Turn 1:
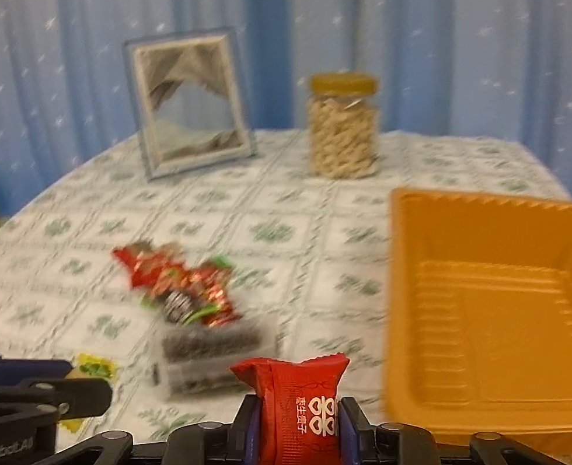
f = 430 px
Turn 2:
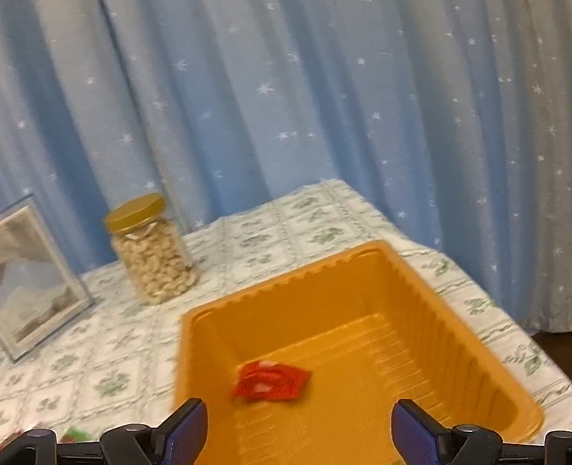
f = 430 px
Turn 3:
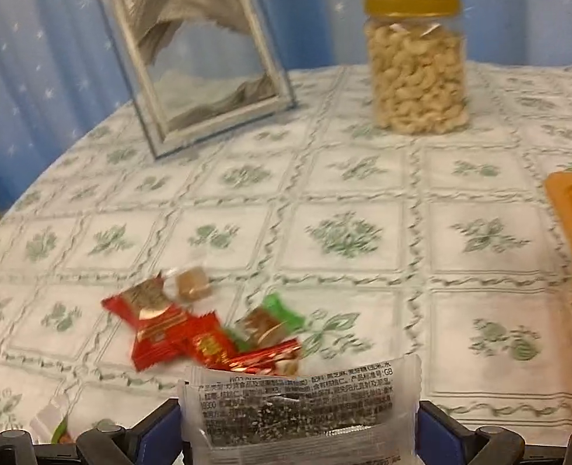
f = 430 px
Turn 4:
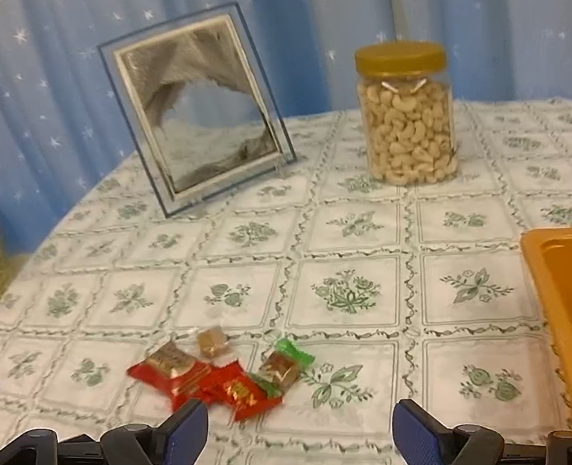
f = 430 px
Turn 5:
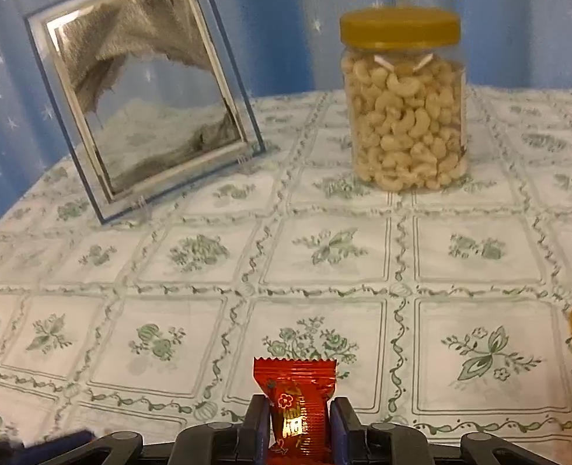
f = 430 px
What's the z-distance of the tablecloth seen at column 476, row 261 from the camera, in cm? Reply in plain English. Estimated at 26.2 centimeters.
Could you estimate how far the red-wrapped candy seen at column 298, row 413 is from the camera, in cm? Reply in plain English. Close to 12.9 centimeters.
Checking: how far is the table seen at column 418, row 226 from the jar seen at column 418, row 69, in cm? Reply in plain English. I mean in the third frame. Close to 17.1 centimeters.
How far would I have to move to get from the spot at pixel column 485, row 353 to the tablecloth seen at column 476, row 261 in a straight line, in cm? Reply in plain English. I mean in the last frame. 7.2 centimeters or so.
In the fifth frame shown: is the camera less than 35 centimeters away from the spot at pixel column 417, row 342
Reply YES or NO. YES
